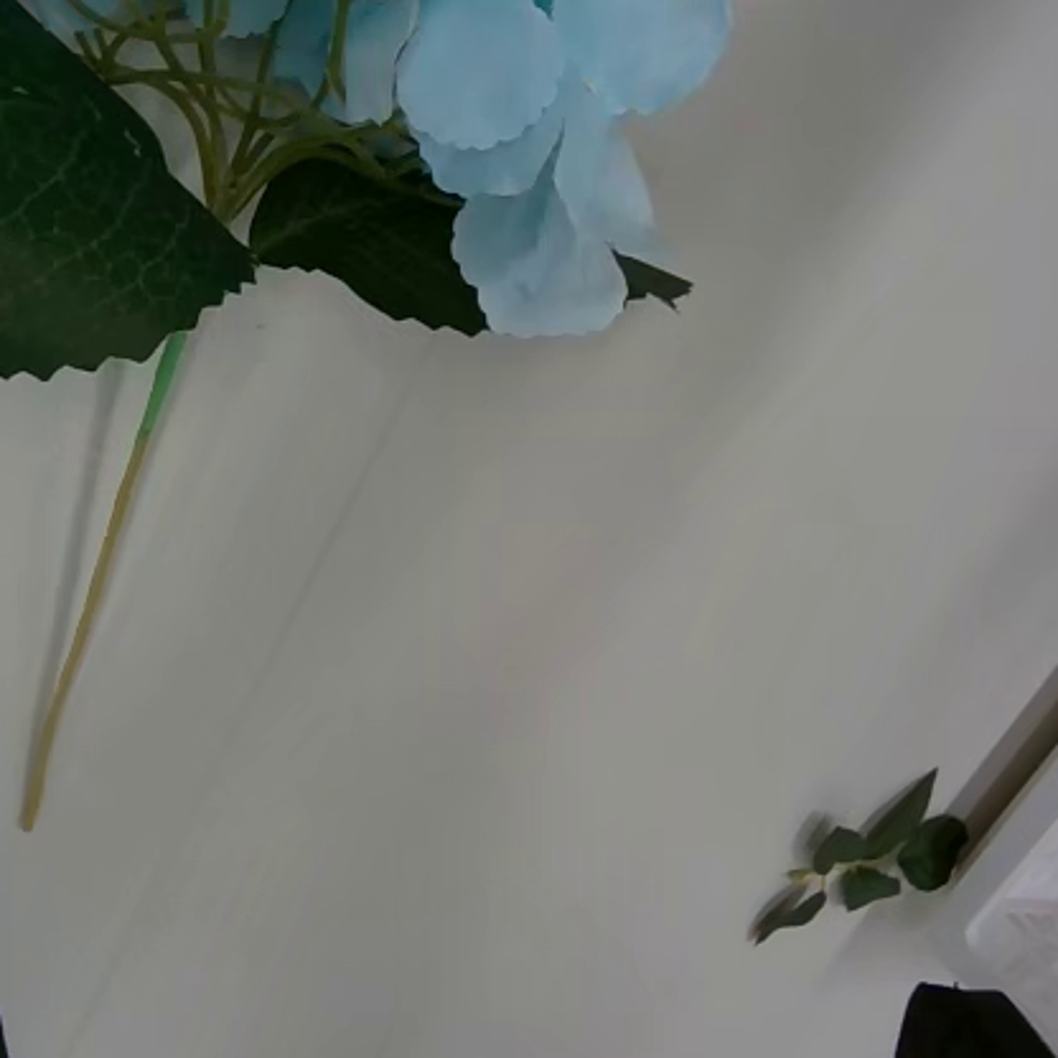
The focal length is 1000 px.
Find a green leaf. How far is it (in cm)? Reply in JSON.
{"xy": [932, 855], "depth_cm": 54.5}
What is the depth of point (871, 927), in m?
0.58
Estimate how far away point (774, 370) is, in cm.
32.2
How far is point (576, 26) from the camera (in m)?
0.16
